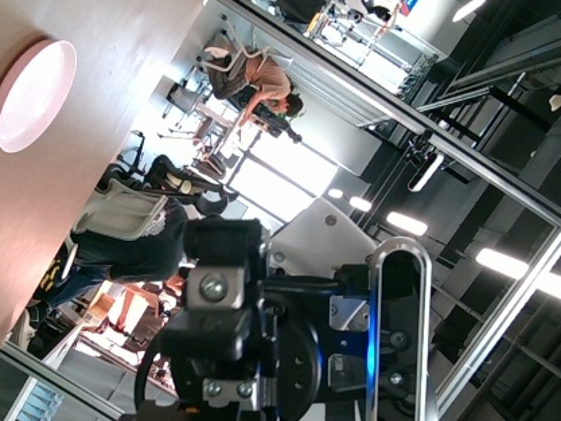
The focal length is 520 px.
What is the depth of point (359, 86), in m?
1.272
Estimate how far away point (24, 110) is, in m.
0.775
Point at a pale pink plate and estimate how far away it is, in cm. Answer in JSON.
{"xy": [36, 84], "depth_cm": 75.9}
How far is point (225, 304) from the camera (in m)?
0.158
